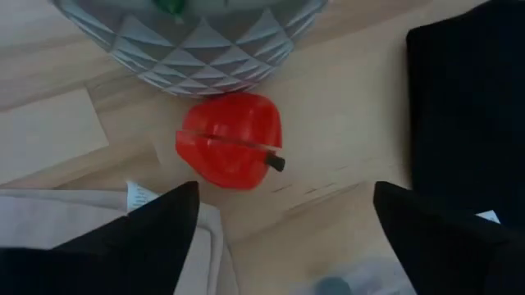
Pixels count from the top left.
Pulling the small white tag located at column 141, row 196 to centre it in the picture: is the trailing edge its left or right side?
Left.
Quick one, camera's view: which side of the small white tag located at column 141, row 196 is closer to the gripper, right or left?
Right.
